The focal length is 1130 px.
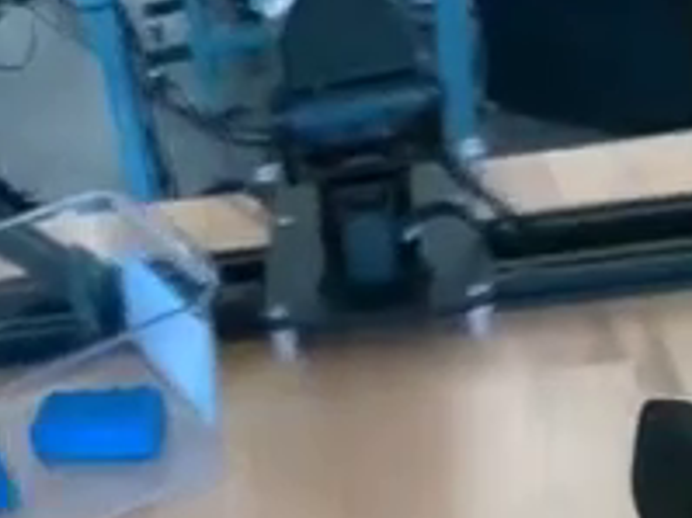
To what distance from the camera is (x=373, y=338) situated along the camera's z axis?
63.2cm

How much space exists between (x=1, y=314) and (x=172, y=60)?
2066mm

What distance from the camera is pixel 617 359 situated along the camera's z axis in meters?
0.586

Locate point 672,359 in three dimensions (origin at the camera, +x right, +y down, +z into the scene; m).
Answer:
(0.161, 0.050, 0.581)

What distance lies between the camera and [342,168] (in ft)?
2.025

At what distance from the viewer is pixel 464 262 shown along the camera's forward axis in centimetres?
63.3

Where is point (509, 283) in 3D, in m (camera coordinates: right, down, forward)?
(0.088, 0.013, 0.635)

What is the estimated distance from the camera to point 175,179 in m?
2.273

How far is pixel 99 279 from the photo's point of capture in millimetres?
624

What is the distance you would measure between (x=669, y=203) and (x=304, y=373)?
244mm

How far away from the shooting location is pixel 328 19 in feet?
1.887

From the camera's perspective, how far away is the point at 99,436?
0.554 meters

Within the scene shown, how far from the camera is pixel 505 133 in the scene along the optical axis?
2.756m

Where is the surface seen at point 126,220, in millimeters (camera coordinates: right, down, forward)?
(-118, -20, 590)

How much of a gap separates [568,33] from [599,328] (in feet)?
7.031
